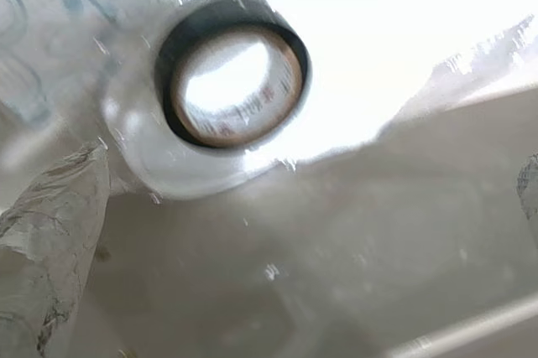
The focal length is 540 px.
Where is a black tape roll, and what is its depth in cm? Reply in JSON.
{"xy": [238, 12], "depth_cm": 20.2}
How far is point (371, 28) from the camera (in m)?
0.25
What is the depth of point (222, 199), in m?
0.32
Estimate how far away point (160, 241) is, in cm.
29.5
